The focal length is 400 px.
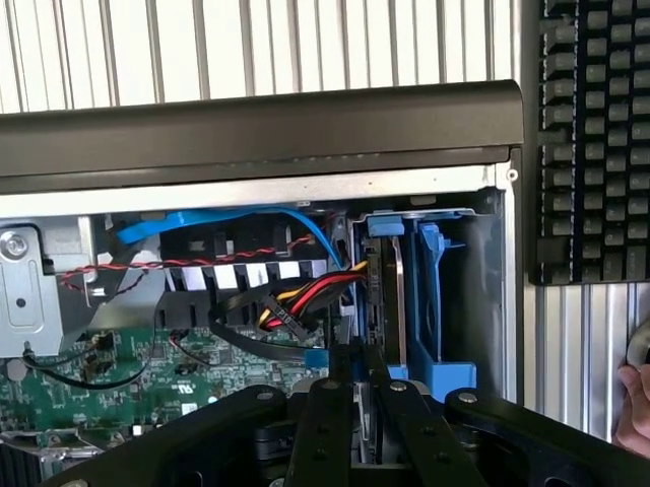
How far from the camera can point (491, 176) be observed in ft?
0.569

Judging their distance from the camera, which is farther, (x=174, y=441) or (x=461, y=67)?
(x=461, y=67)

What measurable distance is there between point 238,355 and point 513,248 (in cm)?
24.7

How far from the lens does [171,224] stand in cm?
18.8

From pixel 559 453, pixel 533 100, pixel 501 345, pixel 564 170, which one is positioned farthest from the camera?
pixel 533 100

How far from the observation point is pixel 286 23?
339 millimetres

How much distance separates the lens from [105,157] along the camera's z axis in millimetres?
176

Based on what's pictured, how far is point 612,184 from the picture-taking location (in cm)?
30.6

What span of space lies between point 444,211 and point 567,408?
293 millimetres

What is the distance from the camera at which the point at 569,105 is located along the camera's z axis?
0.305 m

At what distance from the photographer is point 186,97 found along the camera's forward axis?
0.344 m

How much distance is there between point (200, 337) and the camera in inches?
13.52

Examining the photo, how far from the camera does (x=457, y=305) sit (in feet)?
0.791

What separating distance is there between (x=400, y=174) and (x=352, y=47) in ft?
0.710

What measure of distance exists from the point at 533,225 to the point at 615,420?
0.203 metres

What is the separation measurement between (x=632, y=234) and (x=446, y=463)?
0.328 meters

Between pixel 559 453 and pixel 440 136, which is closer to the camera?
pixel 559 453

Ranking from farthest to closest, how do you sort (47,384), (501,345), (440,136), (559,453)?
(47,384), (501,345), (440,136), (559,453)

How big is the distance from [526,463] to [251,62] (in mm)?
345

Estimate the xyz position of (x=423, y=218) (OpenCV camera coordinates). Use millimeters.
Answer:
(52, -16, 212)

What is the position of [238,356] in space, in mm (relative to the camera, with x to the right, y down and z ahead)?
(-74, 94, 343)

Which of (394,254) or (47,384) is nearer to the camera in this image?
(394,254)

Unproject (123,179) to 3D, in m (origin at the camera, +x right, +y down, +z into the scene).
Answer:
(-0.090, -0.031, 0.178)
